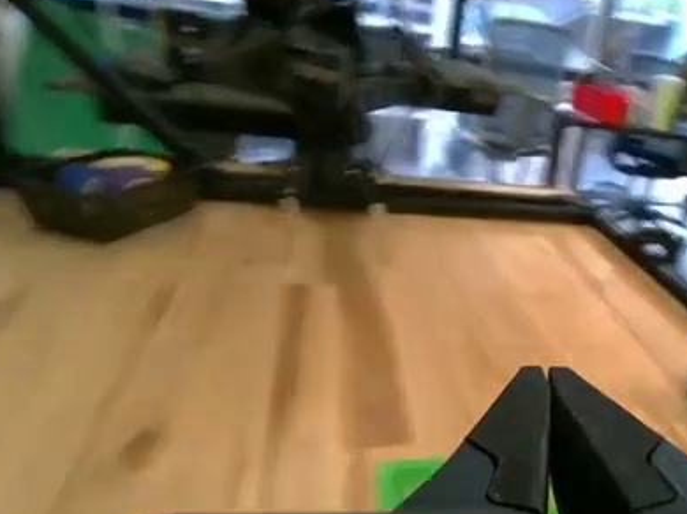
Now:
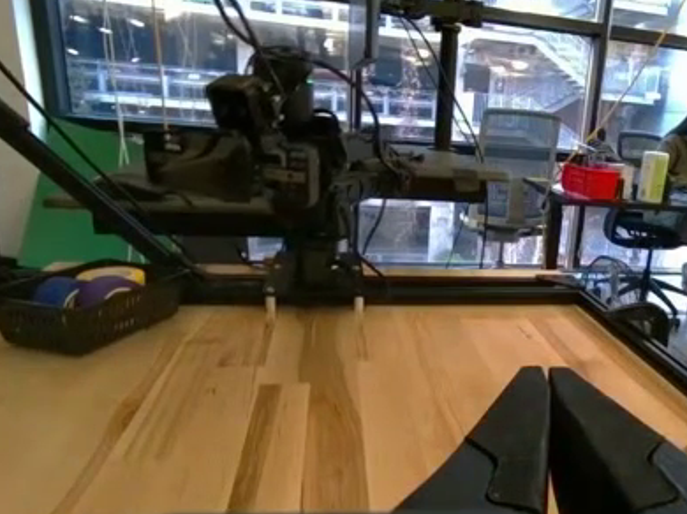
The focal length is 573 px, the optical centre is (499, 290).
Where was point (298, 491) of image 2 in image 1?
[337, 385]
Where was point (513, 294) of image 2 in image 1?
[528, 211]
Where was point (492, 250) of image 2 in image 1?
[488, 169]
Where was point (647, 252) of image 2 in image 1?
[646, 181]
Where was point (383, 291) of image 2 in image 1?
[399, 199]
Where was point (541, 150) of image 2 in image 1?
[547, 66]
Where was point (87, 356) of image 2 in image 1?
[112, 244]
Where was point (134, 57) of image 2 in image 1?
out of view
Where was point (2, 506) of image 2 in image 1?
[57, 381]
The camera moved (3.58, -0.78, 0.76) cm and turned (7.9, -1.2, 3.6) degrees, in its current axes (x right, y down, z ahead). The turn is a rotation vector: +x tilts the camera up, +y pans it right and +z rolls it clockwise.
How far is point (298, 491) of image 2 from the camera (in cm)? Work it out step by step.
In image 1: (337, 385)
Lens distortion: small
Corrected for the turn = (337, 385) rotated by (-7.9, 1.2, -3.6) degrees = (354, 478)
Disparity in x = 354 - 298 = 56 px
Pixels from centre = 354 - 499 = -145 px
Depth = (focal length * move right - pixels from centre * move ahead) / disparity = (573 * 3.58 - (-145) * 0.76) / 56 = (2051.34 - (-110.2)) / 56 = 2161.54 / 56 = 38.6 cm
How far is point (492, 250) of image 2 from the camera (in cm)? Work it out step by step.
In image 1: (488, 169)
Lens distortion: small
Corrected for the turn = (488, 169) rotated by (-7.9, 1.2, -3.6) degrees = (495, 250)
Disparity in x = 495 - 492 = 3 px, too small to triangulate
Depth by eye: about 329.0 cm
